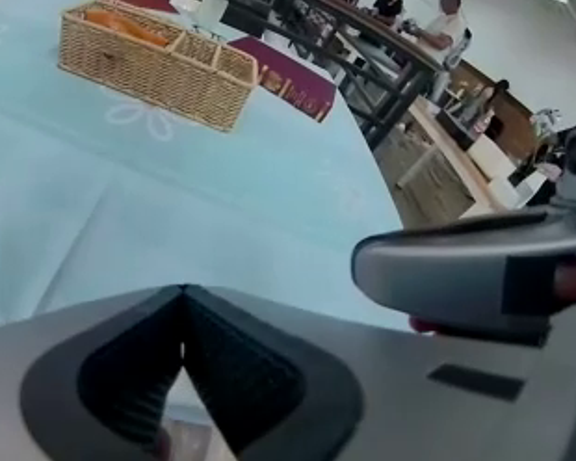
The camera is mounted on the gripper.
Input: Which would the camera see as farther away: the spot at (67, 268) or the spot at (411, 168)?
Output: spot at (411, 168)
Input: How far does the spot at (140, 58) sit from the spot at (268, 203) in inches? Digits only.
Output: 10.5
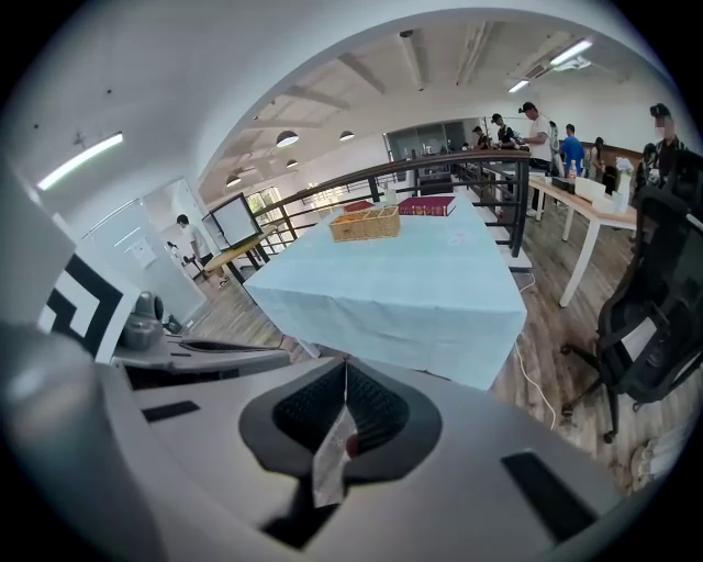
Input: Which would the camera see as farther away: the spot at (304, 323) or the spot at (278, 361)?
Output: spot at (304, 323)
Input: How far does the spot at (277, 295) sit from the spot at (287, 199) in inches? Digits only.
Output: 66.7
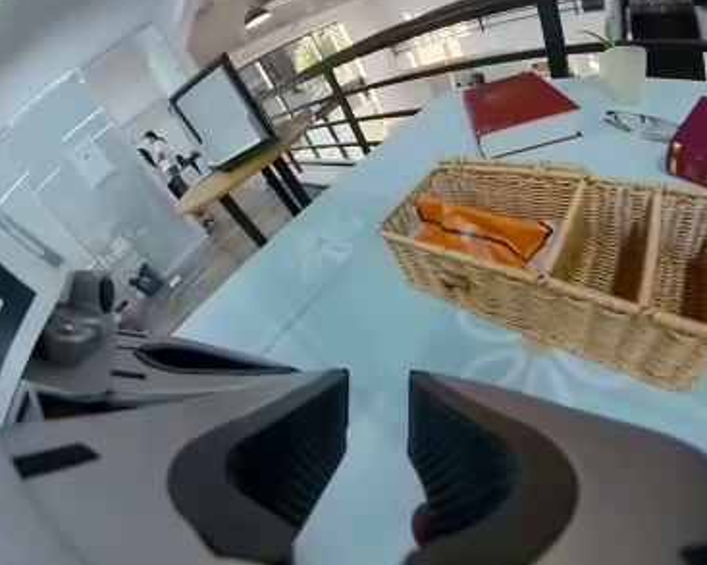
Input: Which would the camera see as farther away: the spot at (459, 134) or the spot at (120, 263)?
Output: spot at (120, 263)
Input: How far does the spot at (120, 263) sit from the spot at (576, 348) in inches? Digits only.
Output: 147.6
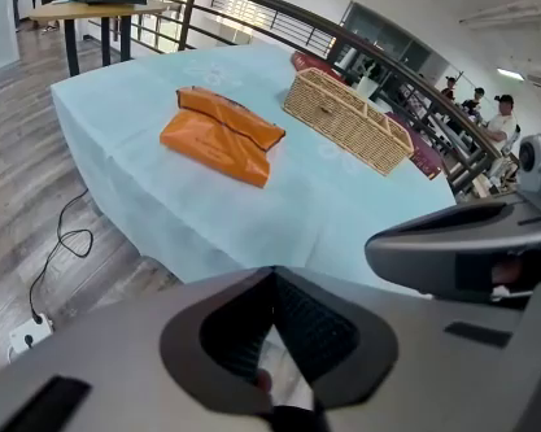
Input: Which would the camera see as farther away: the spot at (305, 34) or the spot at (201, 264)?
Output: spot at (305, 34)
Input: How far does the spot at (396, 269) sit from the spot at (209, 291) in inches? Digits only.
Output: 3.7
